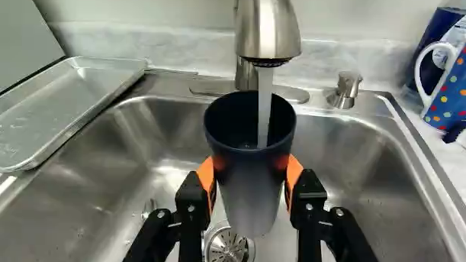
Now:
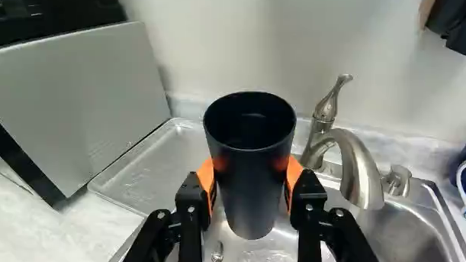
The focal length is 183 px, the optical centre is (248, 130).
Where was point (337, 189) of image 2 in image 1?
hidden
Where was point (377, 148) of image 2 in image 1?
[326, 61]
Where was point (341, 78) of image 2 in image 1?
out of view
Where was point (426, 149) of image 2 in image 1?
[379, 51]
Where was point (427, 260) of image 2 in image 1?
[385, 178]
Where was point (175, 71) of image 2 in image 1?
out of view
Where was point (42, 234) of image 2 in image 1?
out of view
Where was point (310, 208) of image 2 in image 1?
on the gripper
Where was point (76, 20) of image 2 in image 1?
out of view
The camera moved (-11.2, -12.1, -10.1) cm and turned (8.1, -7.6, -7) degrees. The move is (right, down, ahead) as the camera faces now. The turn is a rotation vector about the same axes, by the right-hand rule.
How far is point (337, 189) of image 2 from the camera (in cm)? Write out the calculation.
In image 1: hidden, so can't triangulate
Estimated depth ≈ 44.8 cm
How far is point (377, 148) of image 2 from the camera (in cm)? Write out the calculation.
In image 1: (326, 61)
Lens distortion: small
Corrected for the turn = (326, 61) rotated by (-8.1, 7.6, 7) degrees = (359, 97)
Shift in y = 97 - 148 = -51 px
Pixels from centre = 97 - 130 = -33 px
Depth = (focal length * move down - pixels from centre * move ahead) / shift = (183 * (-12.1) - (-33) * (-10.1)) / (-51) = (-2214.3 - 333.3) / (-51) = -2547.6 / (-51) = 50.0 cm
